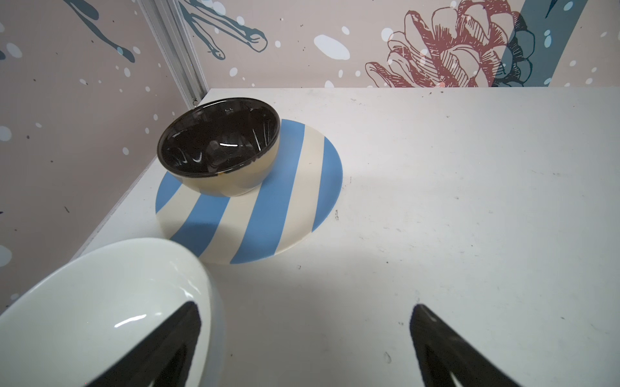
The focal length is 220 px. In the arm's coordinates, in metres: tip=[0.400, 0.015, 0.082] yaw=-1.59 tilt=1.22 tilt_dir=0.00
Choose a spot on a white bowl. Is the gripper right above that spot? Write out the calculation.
White bowl: at (82, 321)
Spot straight below the gripper: (311, 345)
Offset right in the image ~ -0.137 m
Offset up in the image ~ 0.007 m
Image right, in the arm's axes = (cos(yaw), sin(yaw)) = (cos(-1.59), sin(-1.59)) = (-0.019, -1.000)
Image up, in the arm's axes = (-sin(yaw), cos(yaw)) = (1.000, -0.019)
Move = offset right * image right + offset up * image up = -0.137 * (-0.019, -1.000) + 0.007 * (1.000, -0.019) = (0.010, 0.137) m
Goal = tip + move = (0.400, 0.015) + (0.010, 0.137) = (0.410, 0.152) m
Distance to move = sqrt(0.010**2 + 0.137**2) = 0.137 m
Lined up (within 0.02 m)? 0.137 >= 0.02, so no
